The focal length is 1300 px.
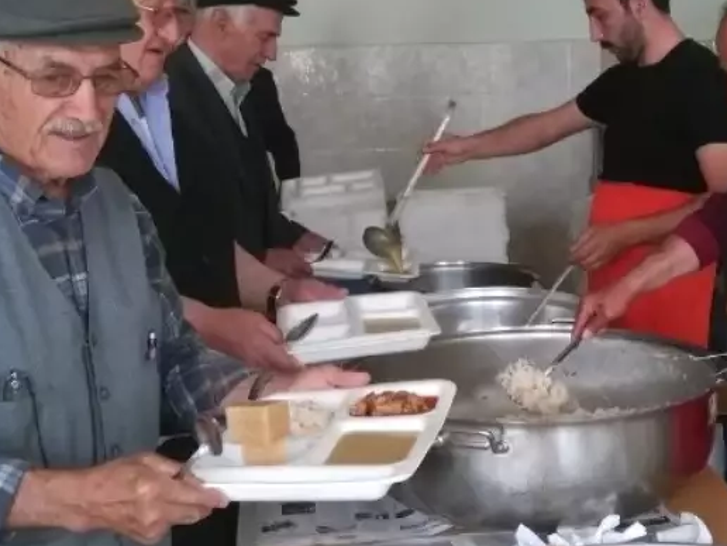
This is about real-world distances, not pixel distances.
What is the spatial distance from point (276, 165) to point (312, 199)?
3.20ft

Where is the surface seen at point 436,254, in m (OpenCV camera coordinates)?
(0.26, -0.06, 4.59)

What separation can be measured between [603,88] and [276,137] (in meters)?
2.04

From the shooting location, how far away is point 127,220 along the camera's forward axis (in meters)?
1.61

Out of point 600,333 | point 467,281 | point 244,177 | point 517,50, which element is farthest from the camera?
point 517,50

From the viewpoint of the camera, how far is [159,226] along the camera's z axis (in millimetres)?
2162

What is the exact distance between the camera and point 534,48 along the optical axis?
5.63 metres

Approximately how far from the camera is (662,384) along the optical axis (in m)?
1.92

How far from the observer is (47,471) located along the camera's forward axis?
131 centimetres

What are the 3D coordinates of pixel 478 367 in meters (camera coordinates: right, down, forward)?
(0.18, 0.15, 2.05)

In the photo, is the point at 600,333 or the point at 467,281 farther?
the point at 467,281

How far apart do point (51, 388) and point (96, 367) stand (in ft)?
0.21

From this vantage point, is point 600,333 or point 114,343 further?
point 600,333

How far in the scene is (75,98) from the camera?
4.57 feet

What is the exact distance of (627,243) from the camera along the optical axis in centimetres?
296

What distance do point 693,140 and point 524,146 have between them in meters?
0.84

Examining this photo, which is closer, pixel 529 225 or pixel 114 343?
pixel 114 343

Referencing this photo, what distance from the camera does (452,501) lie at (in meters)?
1.57

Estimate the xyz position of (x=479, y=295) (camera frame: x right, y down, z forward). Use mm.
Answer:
(230, 44, 2551)

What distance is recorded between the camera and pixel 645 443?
154 cm

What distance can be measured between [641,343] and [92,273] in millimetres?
881

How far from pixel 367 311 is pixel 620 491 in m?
0.76

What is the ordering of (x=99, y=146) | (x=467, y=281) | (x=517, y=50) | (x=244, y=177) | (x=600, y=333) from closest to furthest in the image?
1. (x=99, y=146)
2. (x=600, y=333)
3. (x=244, y=177)
4. (x=467, y=281)
5. (x=517, y=50)
